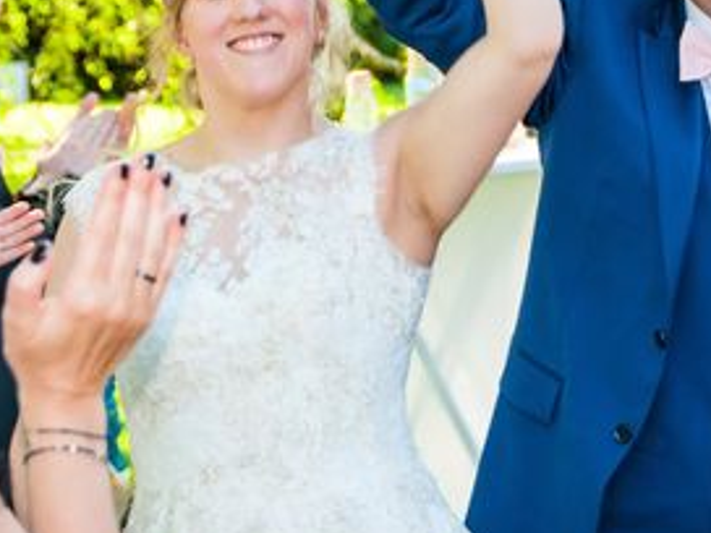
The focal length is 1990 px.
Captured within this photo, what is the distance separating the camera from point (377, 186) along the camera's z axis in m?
3.42

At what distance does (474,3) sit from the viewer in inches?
127

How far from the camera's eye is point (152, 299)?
78.0 inches

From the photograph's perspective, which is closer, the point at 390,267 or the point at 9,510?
the point at 9,510

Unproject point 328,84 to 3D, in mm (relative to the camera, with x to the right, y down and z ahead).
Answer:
(-52, -343, 3745)

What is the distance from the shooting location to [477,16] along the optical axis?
3.24m

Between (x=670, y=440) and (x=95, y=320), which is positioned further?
(x=670, y=440)

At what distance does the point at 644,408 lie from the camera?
314 cm

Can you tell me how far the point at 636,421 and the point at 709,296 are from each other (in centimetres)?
24

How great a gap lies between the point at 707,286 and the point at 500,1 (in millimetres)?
593

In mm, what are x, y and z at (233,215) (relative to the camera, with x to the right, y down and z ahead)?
(-208, -88, 3425)

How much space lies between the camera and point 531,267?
11.2 feet

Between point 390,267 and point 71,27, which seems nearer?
point 390,267

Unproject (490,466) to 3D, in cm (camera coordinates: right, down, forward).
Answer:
(23, 34, 341)

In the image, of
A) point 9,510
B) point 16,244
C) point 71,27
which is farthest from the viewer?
point 71,27

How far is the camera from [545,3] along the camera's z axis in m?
2.98

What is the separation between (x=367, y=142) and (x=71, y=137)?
2570 mm

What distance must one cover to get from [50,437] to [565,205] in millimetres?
1526

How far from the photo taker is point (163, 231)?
78.0 inches

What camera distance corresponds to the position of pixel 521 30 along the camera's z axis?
2.99m

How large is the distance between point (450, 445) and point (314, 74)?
3.67 m

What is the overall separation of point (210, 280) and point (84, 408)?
4.51 ft

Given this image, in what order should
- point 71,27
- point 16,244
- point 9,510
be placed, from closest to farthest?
point 9,510 < point 16,244 < point 71,27
